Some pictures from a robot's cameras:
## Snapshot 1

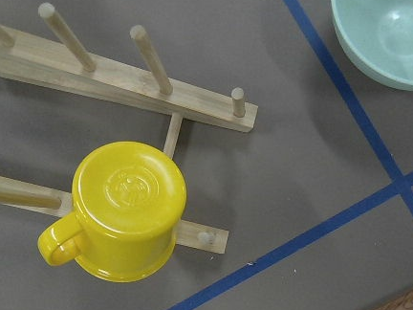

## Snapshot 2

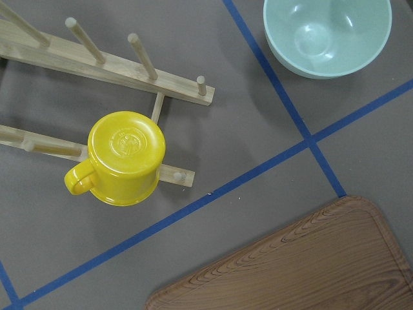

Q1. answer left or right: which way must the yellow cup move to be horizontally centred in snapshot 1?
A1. right

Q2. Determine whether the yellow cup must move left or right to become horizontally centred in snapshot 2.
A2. right

